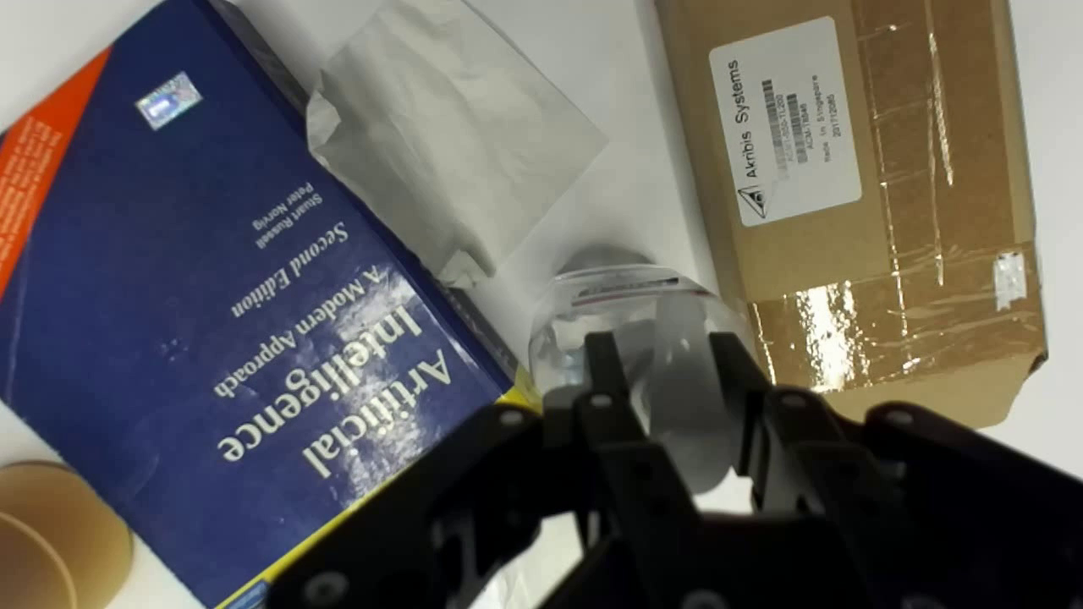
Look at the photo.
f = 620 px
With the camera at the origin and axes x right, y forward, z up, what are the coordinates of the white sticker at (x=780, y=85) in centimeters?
9.8, 26.1, 9.3
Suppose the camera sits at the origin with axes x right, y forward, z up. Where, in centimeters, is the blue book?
-13.5, 27.9, -2.5
